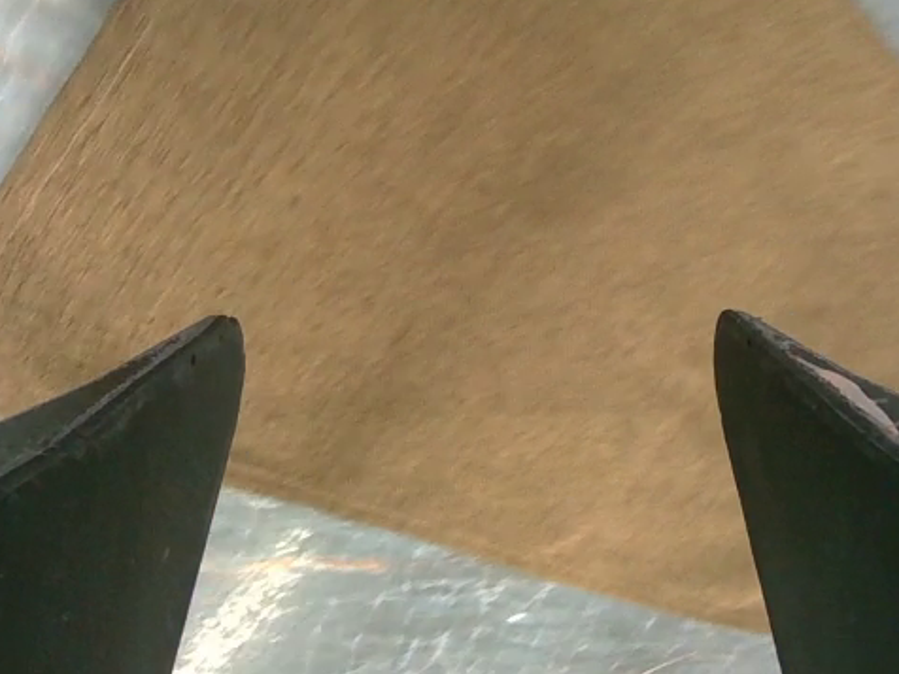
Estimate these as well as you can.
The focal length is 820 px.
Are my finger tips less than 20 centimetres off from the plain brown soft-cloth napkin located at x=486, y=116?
Yes.
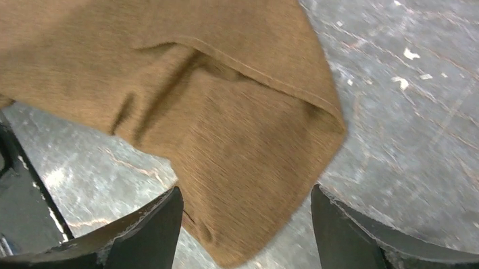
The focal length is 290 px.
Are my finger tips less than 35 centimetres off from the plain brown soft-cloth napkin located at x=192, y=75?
Yes.
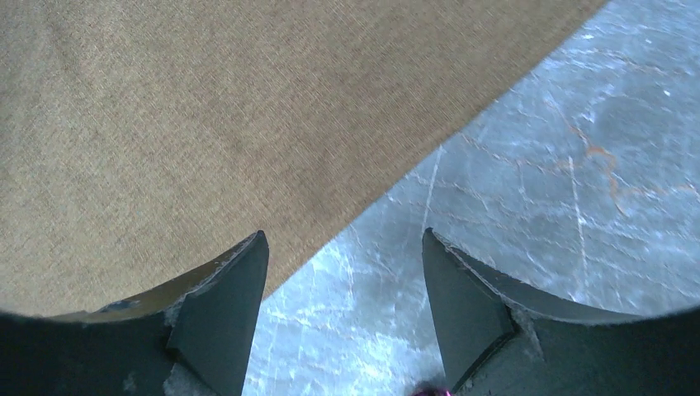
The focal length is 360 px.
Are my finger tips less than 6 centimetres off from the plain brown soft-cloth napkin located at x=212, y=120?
No.
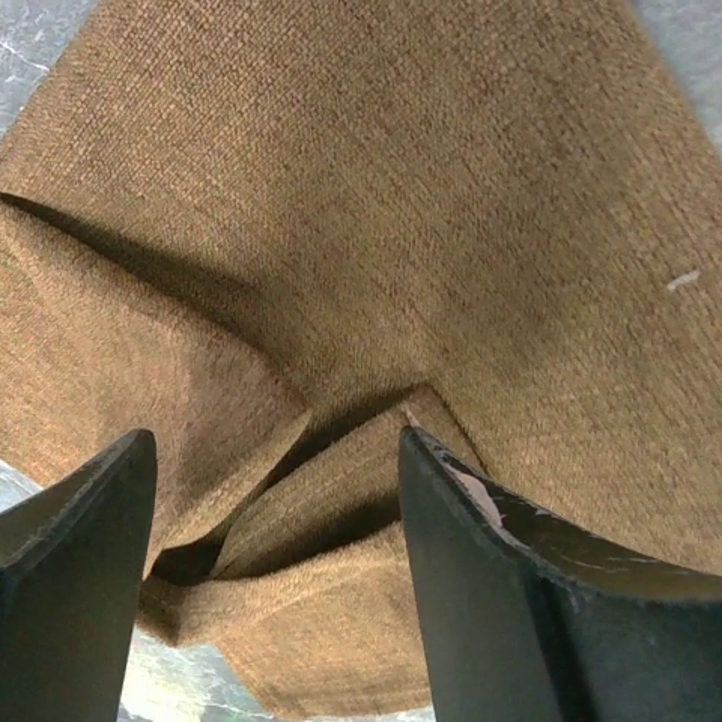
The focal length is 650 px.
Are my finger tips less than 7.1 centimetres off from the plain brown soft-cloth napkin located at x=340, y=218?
Yes.
